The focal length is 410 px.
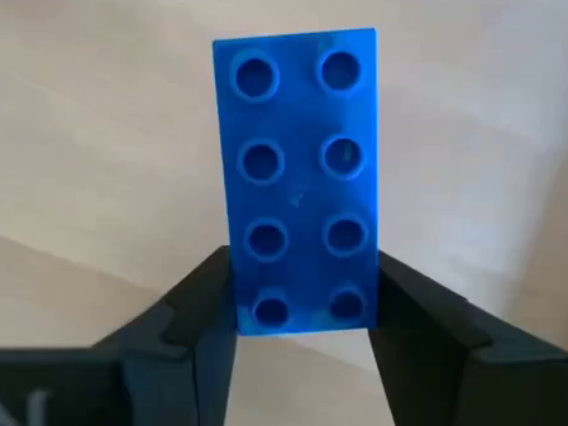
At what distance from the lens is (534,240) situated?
0.496 ft

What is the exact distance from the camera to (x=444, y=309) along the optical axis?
76 millimetres

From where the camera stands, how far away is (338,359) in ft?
0.476

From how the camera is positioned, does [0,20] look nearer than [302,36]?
No

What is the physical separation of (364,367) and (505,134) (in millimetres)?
96

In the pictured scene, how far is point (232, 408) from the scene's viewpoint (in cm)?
14.2

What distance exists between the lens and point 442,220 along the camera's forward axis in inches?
5.82

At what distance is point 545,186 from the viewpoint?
151 mm

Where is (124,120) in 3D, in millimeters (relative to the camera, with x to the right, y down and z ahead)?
(-56, -32, 139)

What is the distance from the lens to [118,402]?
42 millimetres

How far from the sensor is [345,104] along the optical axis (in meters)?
0.080

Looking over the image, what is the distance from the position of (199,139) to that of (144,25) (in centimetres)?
4.5

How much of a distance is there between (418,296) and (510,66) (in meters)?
0.112

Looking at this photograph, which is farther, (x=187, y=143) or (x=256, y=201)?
(x=187, y=143)

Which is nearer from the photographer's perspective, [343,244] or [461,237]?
[343,244]

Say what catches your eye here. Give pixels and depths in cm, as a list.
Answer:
- blue block (296, 172): 8.2 cm

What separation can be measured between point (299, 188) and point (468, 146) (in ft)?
0.304

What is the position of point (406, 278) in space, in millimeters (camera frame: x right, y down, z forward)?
(26, 14, 91)
